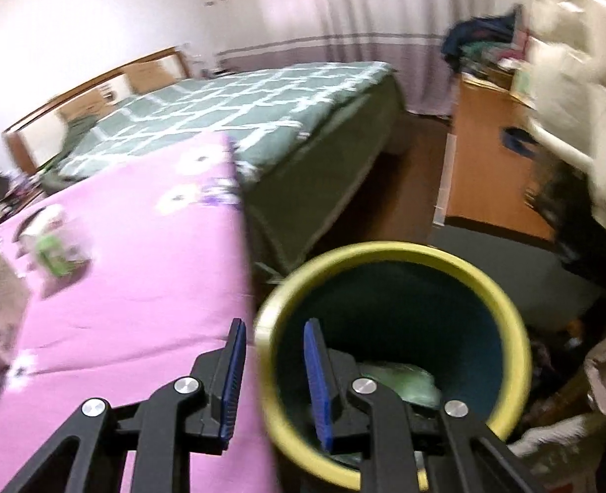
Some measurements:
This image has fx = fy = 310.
- How far is the point at <81, 48> away from the point at <219, 159> in cm?
- 265.0cm
- What distance separates the point at <219, 159> from the camera in cm?
- 39.6cm
- When you look at this photo, can you tell me which of the two, the point at <156, 226> or the point at <483, 294>, is positioned farther away from the camera that took it?
- the point at <156, 226>
- Which of the point at <294, 334> and the point at <81, 48> is at the greater distance from the camera?
- the point at <81, 48>
- Depth reading at the point at <53, 133> in cm?
- 164.0cm
- From the camera, how far is the point at <292, 182> in cm?
- 89.5cm
- need distance the point at <292, 182> to the point at <294, 334>
Use cm.
- 67.4cm
